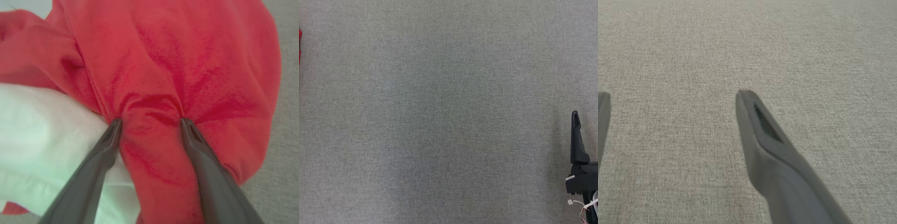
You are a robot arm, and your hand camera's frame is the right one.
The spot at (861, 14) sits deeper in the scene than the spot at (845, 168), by 16 cm.
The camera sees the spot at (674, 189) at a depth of 15 cm.
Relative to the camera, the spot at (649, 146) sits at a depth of 17 cm.
